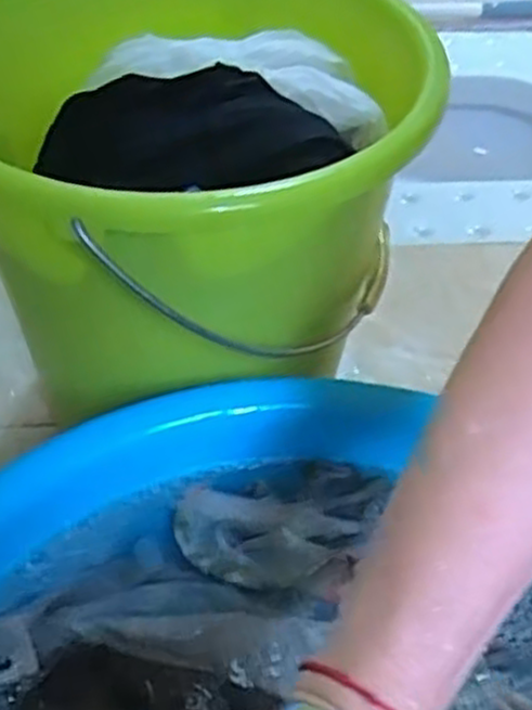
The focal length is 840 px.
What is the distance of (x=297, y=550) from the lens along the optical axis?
47.4cm

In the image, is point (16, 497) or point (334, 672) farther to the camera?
point (16, 497)

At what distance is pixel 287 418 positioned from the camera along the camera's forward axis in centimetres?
49.9

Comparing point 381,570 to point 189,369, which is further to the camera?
point 189,369

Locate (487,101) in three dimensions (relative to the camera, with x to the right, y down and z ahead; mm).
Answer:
(281, -323, 1077)

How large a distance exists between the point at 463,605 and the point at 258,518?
8.29 inches

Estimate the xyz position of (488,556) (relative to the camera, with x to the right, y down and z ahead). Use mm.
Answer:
(74, 67, 288)

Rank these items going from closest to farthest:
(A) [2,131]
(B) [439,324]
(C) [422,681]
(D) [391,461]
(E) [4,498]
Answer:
(C) [422,681]
(E) [4,498]
(D) [391,461]
(A) [2,131]
(B) [439,324]

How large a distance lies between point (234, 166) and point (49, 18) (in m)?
0.208

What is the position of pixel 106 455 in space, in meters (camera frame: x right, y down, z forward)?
(-0.091, 0.057, 0.476)

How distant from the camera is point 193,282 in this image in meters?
0.450

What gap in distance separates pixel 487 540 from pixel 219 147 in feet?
0.855

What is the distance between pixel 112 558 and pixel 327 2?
15.07 inches

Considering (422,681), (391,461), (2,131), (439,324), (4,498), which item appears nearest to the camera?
(422,681)

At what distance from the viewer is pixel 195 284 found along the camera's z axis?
1.485 feet

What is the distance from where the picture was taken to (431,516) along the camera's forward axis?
11.52 inches

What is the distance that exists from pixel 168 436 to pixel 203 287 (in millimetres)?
91

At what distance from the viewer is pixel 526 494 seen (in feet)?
0.958

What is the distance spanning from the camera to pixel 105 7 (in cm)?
57.7

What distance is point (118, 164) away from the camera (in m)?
0.460

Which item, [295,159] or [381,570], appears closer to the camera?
[381,570]

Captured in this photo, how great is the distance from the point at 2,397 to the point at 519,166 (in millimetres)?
719

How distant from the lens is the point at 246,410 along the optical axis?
49.4 cm
